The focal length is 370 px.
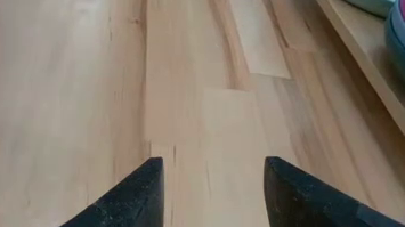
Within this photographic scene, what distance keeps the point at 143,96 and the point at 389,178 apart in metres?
0.200

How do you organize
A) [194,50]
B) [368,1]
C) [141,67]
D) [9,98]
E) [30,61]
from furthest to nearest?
[368,1]
[194,50]
[141,67]
[30,61]
[9,98]

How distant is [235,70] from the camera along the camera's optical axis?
334 mm

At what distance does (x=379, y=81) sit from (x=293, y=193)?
25.6 centimetres

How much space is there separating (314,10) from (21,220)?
1.318 ft

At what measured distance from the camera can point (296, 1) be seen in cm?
46.6

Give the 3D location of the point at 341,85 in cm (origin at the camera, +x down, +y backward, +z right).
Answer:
(-2.7, -36.2, 13.4)

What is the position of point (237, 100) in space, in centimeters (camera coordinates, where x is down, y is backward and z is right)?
(-1.1, -30.6, 2.9)

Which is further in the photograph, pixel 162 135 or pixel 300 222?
pixel 162 135

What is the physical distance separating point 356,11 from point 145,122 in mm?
250

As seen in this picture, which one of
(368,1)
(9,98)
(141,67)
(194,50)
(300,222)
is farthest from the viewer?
(368,1)

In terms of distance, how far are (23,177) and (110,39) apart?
0.149m

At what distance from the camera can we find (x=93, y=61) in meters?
0.290

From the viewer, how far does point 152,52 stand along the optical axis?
318 mm

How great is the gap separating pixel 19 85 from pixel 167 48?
128 millimetres

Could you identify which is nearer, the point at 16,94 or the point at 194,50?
the point at 16,94

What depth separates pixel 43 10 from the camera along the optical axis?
316 mm

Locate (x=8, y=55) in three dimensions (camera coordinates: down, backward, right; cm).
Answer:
(-4.4, -26.8, -14.6)

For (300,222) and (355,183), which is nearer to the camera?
(300,222)

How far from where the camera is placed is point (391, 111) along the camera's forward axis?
28.9 centimetres

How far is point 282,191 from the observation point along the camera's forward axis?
89 mm

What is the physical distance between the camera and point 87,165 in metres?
0.225

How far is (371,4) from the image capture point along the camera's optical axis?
1.218 feet
